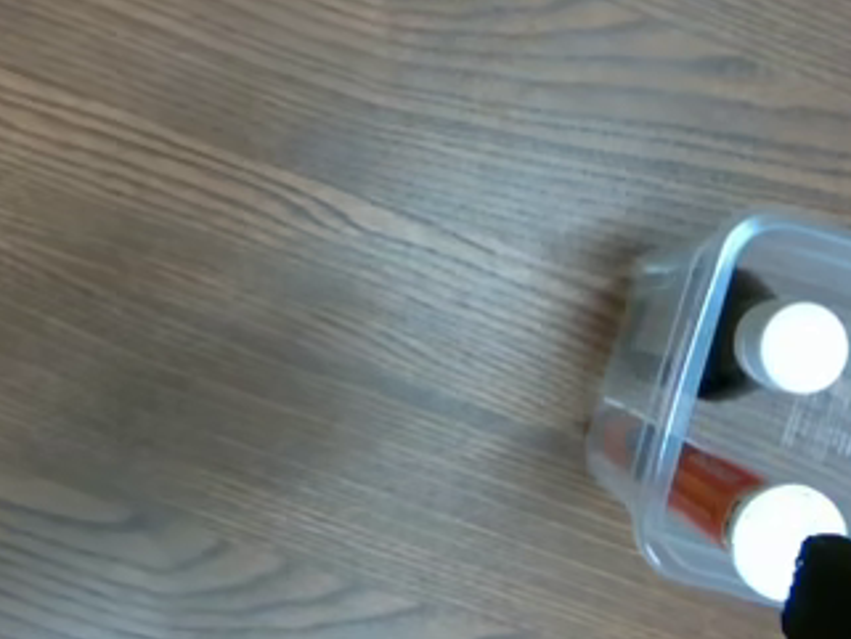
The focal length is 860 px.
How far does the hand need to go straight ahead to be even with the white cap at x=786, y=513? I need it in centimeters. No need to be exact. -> Around 13 cm.
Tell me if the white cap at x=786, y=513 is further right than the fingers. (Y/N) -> Y.
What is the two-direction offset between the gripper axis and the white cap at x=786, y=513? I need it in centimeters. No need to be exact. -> Right: 13 cm, down: 12 cm.
